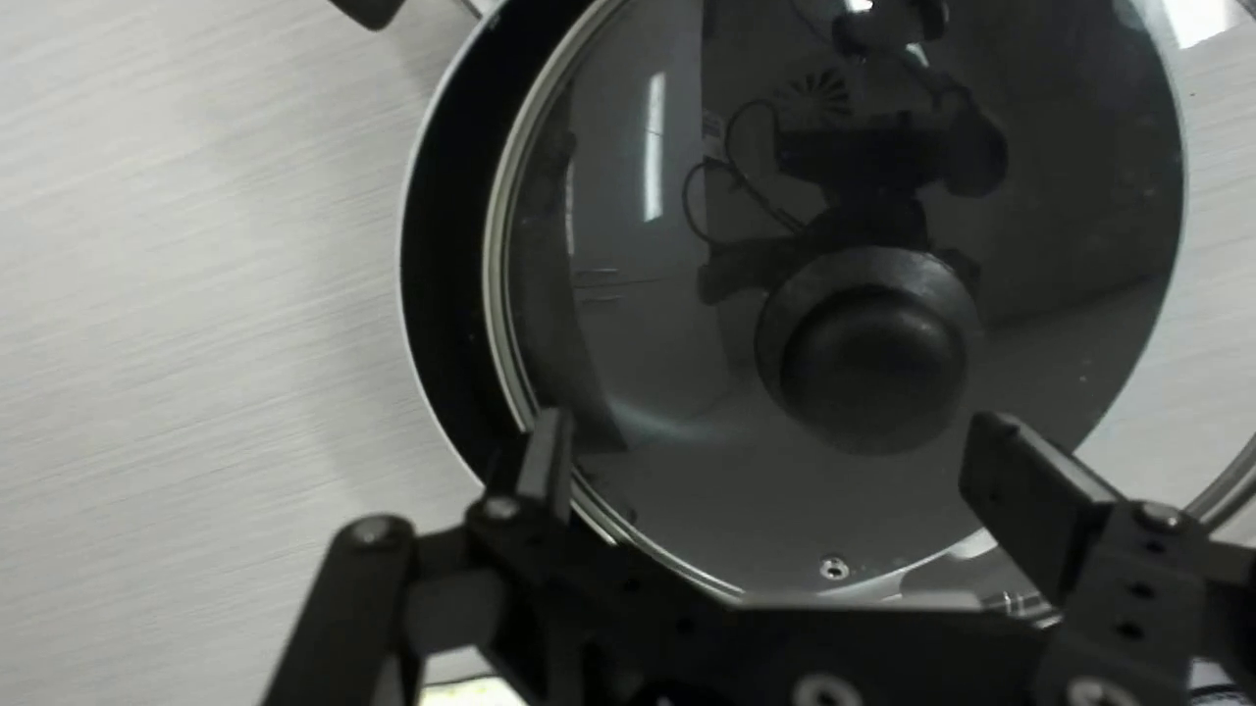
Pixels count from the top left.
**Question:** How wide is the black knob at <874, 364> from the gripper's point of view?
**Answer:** 44 mm

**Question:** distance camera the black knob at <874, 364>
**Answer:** 176 mm

